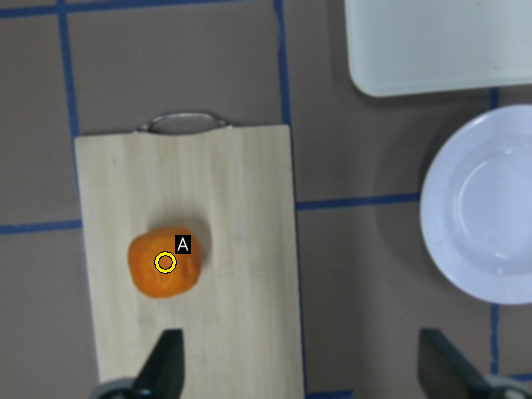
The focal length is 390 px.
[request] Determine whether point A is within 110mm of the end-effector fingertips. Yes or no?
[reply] No
